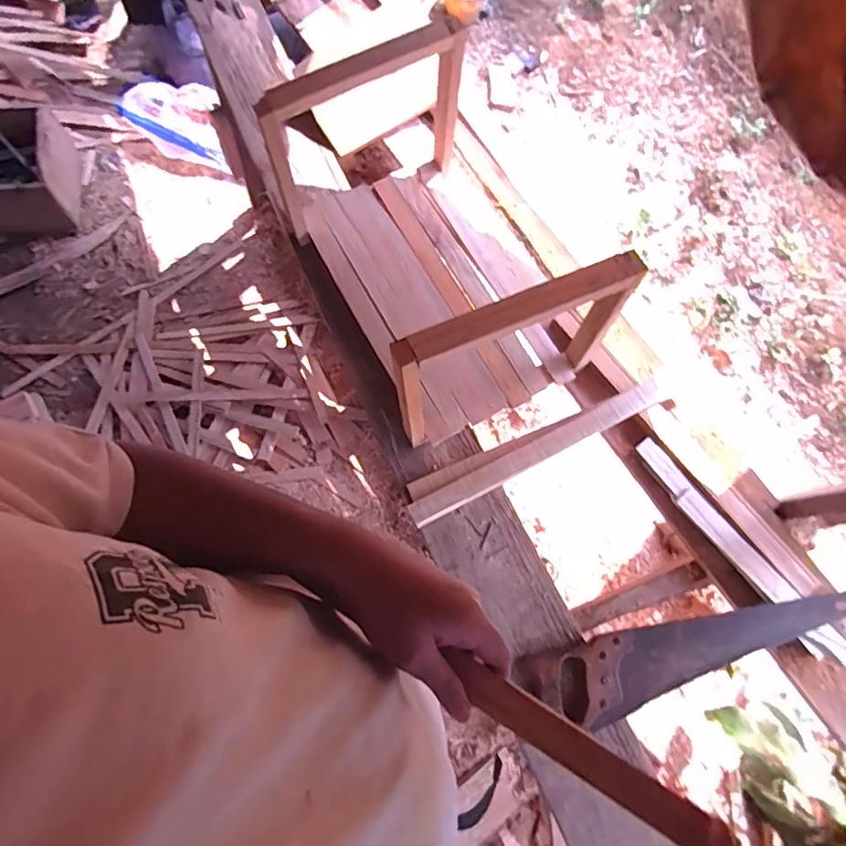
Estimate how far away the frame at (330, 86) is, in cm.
87.0
